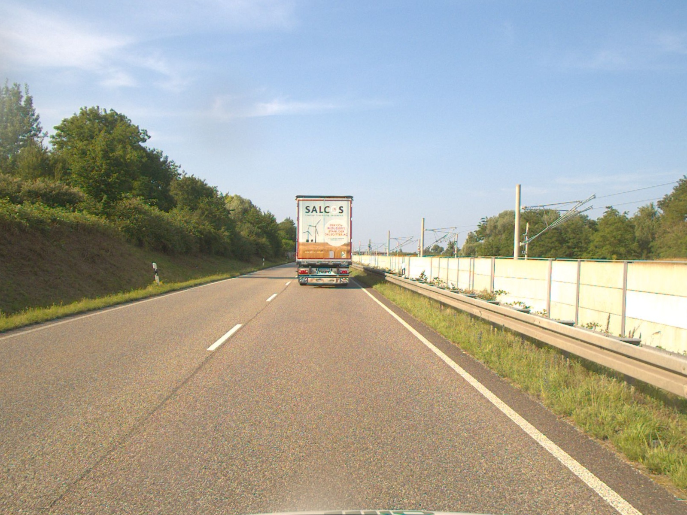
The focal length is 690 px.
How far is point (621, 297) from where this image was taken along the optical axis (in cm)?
2766

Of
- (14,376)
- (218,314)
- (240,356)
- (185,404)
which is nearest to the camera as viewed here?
(185,404)

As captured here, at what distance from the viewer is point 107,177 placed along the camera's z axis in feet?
134

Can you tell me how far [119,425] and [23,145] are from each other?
2760 inches

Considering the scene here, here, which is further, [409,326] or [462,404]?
[409,326]

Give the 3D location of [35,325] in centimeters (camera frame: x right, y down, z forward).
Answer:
(-617, 129, 1389)

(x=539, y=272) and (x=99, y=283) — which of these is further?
(x=539, y=272)

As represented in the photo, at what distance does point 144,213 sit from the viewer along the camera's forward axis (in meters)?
49.1

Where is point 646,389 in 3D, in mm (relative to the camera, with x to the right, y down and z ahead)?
(3310, 1377, 7591)

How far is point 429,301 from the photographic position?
63.2 ft

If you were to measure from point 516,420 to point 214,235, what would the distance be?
64005 millimetres

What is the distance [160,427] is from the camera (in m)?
6.06

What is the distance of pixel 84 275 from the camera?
27.5 m

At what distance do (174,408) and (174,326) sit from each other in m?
7.51

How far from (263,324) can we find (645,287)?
16.8 m

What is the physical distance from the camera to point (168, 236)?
5084 cm

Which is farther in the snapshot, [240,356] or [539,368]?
[240,356]

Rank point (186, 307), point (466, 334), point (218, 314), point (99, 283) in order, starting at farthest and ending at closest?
point (99, 283) → point (186, 307) → point (218, 314) → point (466, 334)

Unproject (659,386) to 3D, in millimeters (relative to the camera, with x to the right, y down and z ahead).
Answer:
(3312, 1287, 7281)

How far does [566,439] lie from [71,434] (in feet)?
13.6

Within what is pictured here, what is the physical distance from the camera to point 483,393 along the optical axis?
774cm

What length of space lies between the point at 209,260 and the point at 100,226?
2543 centimetres

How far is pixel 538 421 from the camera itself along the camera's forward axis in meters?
6.55
